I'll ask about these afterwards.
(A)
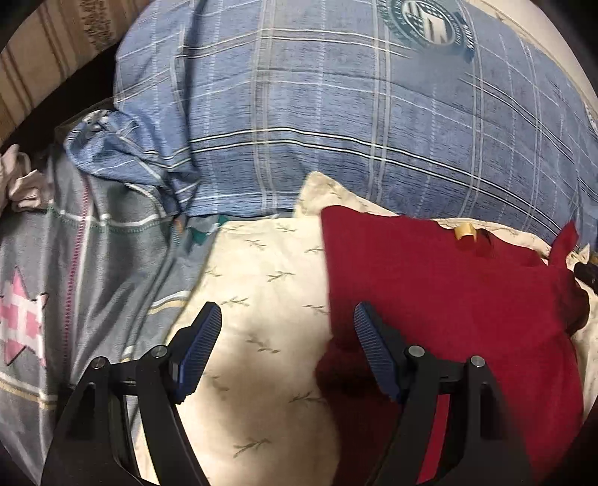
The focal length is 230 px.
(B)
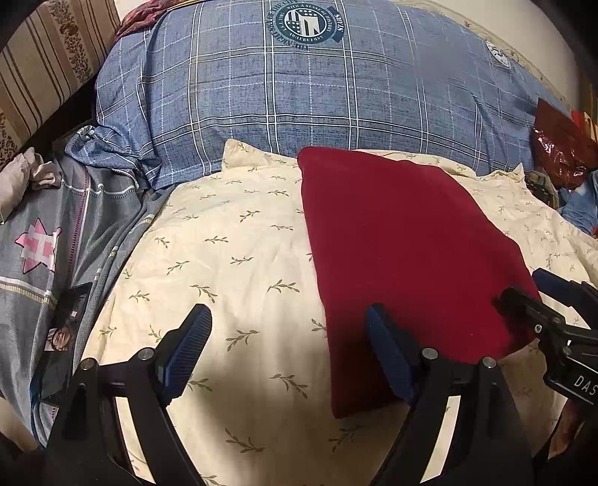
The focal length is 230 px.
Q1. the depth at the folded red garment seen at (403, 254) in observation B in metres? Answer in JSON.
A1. {"result_m": 0.141}

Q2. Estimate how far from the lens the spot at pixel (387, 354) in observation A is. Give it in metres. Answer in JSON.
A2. {"result_m": 0.074}

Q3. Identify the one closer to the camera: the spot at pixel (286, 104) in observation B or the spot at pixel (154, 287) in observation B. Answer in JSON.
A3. {"result": "spot at pixel (154, 287) in observation B"}

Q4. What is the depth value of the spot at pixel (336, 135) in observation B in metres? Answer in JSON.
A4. {"result_m": 0.381}

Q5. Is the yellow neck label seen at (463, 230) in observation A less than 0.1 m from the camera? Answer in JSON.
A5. {"result": false}

